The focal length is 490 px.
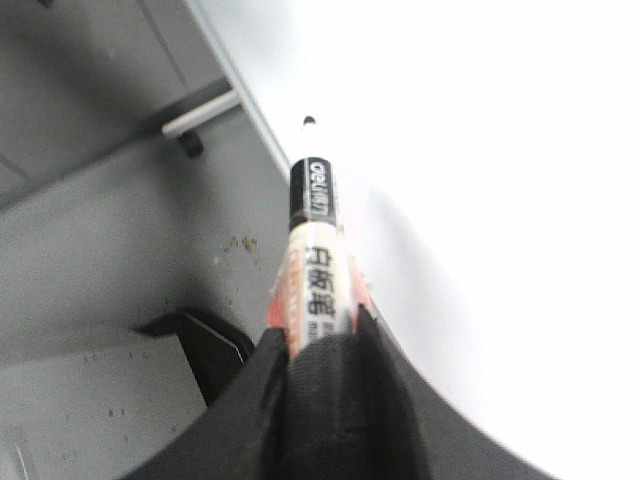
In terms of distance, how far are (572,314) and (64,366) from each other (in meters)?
0.591

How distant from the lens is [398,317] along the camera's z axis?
383mm

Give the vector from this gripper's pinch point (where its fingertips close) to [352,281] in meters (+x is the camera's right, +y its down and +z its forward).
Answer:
(0.006, -0.018, 0.009)

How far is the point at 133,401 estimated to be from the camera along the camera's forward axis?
0.693 metres

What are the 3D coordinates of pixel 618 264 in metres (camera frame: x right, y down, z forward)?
(0.144, 0.017, 0.238)

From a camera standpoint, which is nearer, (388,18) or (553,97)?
(553,97)

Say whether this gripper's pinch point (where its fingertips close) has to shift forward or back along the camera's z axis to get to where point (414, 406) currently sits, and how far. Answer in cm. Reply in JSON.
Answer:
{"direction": "back", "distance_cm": 4.0}

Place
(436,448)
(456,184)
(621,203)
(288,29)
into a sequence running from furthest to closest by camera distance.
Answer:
(288,29)
(456,184)
(621,203)
(436,448)

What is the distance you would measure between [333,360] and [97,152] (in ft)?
4.054

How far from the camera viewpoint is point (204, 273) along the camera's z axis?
1113mm

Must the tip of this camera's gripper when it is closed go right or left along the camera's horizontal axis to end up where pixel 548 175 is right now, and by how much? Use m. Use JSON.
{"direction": "right", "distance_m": 0.116}

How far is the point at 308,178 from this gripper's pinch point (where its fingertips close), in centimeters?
5.5

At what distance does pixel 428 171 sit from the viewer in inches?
12.56

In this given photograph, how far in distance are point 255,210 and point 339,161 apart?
0.772 metres

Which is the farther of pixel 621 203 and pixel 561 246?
pixel 561 246

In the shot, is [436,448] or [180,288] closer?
[436,448]

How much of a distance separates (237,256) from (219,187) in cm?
18.0

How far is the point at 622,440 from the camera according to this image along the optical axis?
25.7cm

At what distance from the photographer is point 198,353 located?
36.40 inches

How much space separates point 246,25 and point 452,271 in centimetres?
29.4

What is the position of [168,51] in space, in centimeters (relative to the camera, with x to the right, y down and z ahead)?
(-29.9, -35.7, 100.0)

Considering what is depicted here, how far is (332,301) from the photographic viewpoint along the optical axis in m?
0.115

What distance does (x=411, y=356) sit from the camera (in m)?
0.384

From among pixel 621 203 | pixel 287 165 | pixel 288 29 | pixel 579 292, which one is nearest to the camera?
pixel 621 203

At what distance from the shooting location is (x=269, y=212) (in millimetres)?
1144

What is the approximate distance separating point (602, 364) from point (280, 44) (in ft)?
1.082

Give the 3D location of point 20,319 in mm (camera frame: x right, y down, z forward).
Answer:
(-667, 205, 1119)
